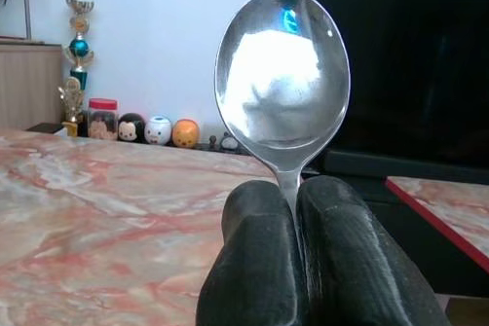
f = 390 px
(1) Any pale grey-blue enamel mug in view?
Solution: No
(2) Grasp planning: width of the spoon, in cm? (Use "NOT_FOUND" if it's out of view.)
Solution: The spoon: about 4.2cm.
